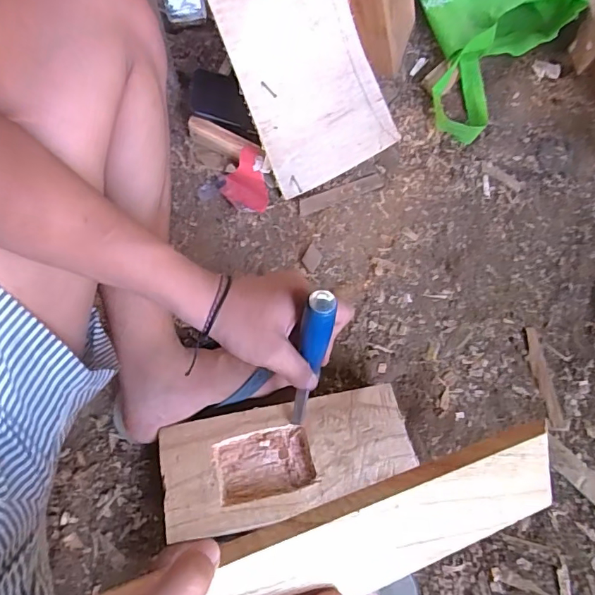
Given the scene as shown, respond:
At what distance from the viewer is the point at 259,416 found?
1.735 ft

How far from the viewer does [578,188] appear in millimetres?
715

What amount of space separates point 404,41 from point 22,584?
81.1 centimetres

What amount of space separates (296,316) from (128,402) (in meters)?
0.24

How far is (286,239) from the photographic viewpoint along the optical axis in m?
0.68

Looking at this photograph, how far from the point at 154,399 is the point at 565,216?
618mm

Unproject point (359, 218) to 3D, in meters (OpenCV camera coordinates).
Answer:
(0.090, -0.114, 0.692)

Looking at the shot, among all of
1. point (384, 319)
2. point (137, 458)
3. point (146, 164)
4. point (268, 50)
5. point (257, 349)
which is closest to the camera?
point (257, 349)

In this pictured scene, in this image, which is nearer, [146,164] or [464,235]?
[146,164]

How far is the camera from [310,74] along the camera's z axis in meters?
0.55

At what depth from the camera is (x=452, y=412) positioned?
1.944 feet

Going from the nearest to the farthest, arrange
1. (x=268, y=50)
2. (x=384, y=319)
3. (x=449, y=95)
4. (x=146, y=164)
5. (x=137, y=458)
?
(x=146, y=164)
(x=268, y=50)
(x=137, y=458)
(x=384, y=319)
(x=449, y=95)

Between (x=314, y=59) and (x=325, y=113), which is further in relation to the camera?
(x=325, y=113)

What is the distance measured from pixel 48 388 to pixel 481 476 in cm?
32.2

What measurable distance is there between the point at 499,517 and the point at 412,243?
0.41 m

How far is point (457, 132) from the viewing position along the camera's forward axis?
2.444 ft

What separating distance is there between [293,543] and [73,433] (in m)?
0.37

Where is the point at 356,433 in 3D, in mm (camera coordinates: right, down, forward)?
(65, 149, 528)

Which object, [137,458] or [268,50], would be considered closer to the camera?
[268,50]

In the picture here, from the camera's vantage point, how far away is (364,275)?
661mm

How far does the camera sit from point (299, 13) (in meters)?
0.49

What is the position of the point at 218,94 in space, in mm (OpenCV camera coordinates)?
(-113, -291, 689)

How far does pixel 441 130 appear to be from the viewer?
75.4 cm
